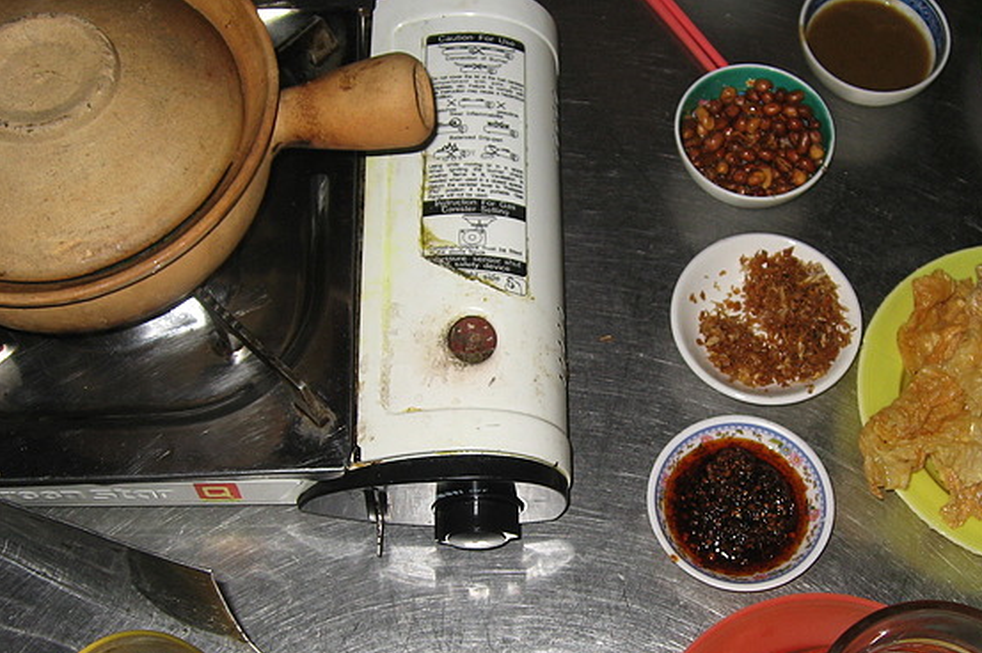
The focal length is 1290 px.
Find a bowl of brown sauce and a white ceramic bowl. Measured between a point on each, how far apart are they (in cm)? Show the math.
Bowl of brown sauce: at (741, 503), depth ≈ 64.4 cm
White ceramic bowl: at (721, 284), depth ≈ 69.4 cm
Offset in the image plane ≈ 11.4 cm
Depth offset = 69.4 - 64.4 = 5.0 cm
Total distance = sqrt(offset in the image plane^2 + depth offset^2) = sqrt(11.4^2 + 5.0^2) = 12.4 cm
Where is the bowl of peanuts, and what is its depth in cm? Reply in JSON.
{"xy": [753, 135], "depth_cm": 69.7}
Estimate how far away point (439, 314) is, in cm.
54.7
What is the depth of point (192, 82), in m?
0.47
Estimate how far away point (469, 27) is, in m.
0.59
